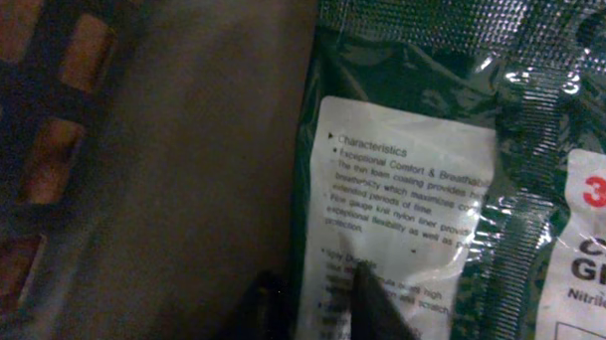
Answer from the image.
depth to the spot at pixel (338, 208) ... 9.7cm
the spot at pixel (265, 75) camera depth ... 11.3cm
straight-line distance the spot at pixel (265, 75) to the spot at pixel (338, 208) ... 5.3cm
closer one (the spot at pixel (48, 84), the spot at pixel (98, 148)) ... the spot at pixel (48, 84)
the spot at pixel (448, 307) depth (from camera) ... 9.4cm
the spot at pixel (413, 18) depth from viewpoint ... 9.6cm
